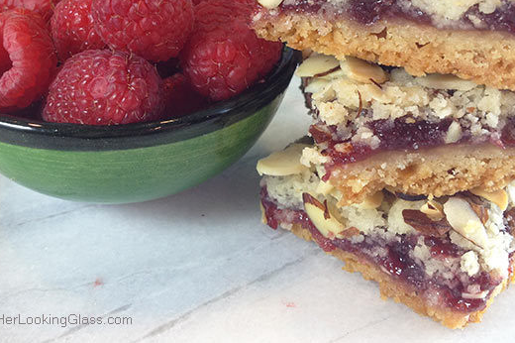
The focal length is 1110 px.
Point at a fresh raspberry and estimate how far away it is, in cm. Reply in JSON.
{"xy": [104, 90], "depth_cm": 22.1}
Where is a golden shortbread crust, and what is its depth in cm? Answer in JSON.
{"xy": [428, 50], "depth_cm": 21.8}
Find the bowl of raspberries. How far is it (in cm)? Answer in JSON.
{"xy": [110, 70], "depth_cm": 22.3}
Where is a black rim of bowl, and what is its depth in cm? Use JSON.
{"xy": [100, 134], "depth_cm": 21.7}
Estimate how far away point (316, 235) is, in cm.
23.7
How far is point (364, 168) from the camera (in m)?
0.223
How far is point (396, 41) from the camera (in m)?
0.219
